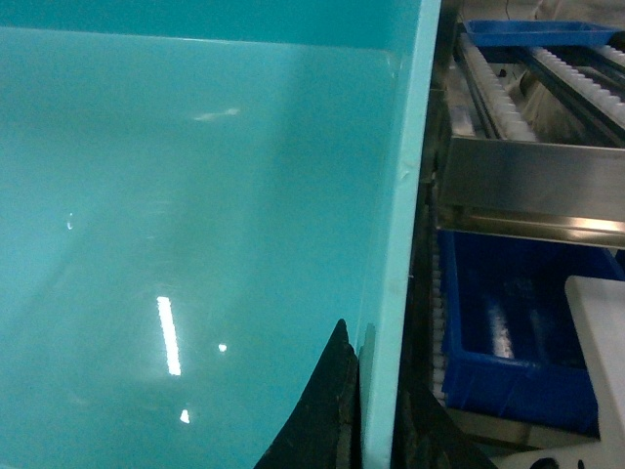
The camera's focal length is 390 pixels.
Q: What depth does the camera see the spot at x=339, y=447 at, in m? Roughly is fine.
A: Approx. 0.06 meters.
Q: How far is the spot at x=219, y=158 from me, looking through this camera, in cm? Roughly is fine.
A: Approx. 19 centimeters.
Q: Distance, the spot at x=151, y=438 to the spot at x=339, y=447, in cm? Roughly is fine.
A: Approx. 13 centimeters.
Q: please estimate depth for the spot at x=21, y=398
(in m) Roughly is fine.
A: Approx. 0.17 meters.
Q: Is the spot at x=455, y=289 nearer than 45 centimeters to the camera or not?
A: No.
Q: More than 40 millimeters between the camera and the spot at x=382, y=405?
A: Yes.
